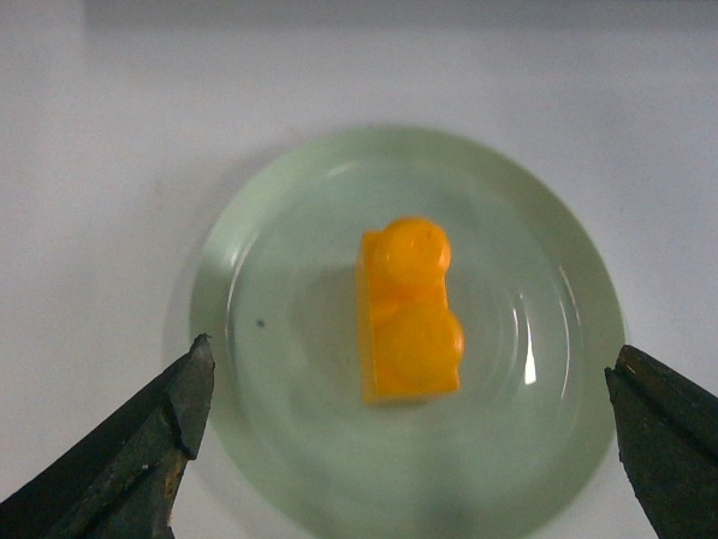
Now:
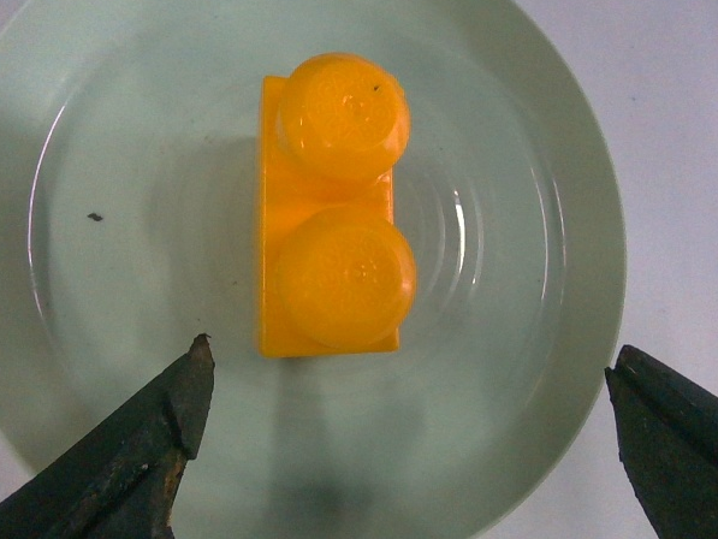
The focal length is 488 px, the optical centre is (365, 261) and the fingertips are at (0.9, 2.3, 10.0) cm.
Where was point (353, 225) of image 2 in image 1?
[424, 310]
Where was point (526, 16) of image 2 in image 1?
[528, 172]
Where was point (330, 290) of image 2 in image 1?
[414, 347]
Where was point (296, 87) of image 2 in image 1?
[385, 237]
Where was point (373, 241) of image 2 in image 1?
[436, 318]
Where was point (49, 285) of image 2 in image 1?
[236, 368]
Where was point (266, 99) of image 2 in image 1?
[366, 244]
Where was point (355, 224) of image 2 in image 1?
[425, 309]
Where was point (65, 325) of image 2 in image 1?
[246, 393]
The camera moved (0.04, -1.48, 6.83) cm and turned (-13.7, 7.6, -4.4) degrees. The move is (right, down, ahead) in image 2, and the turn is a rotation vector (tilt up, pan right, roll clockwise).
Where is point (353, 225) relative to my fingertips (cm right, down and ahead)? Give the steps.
In image 1: (424, 310)
Lens distortion: small
With the camera's turn undone = (424, 310) rotated by (13.7, -7.6, 4.4) degrees = (359, 195)
Parallax in y = 195 - 225 = -30 px
Pixels from centre = 195 - 261 = -66 px
Depth = (focal length × move down - pixels from centre × move ahead) / parallax = (488 × (-1.48) - (-66) × 6.83) / (-30) = (-722.24 - (-450.78)) / (-30) = -271.46 / (-30) = 9.0 cm
Right of the camera = (x - centre x) × depth / focal length = (353 - 365) × 9.0 / 488 = -0.2 cm
Down from the camera = (y - centre y) × depth / focal length = (225 - 261) × 9.0 / 488 = -0.7 cm
Offset = (right, down, depth) - fingertips = (-0.2, -0.7, 9.0) - (0.9, 2.3, 10.0) = (-1.1, -3.0, -1.0) cm
If I closed now, would that point be between the fingertips? no
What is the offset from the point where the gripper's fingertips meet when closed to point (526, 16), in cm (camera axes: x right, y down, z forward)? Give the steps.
In image 1: (528, 172)
Lens distortion: small
With the camera's turn undone = (528, 172) rotated by (13.7, -7.6, 4.4) degrees = (479, 60)
Parallax in x = 479 - 526 = -47 px
Pixels from centre = 479 - 365 = 114 px
Depth = (focal length × move right - pixels from centre × move ahead) / parallax = (488 × 0.04 - 114 × 6.83) / (-47) = (19.52 - 778.62) / (-47) = -759.1 / (-47) = 16.2 cm
Right of the camera ≈ 5.4 cm
Down from the camera ≈ -8.3 cm
Offset = (right, down, depth) - fingertips = (5.4, -8.3, 16.2) - (0.9, 2.3, 10.0) = (4.5, -10.6, 6.2) cm
If I closed now, would that point be between the fingertips? no
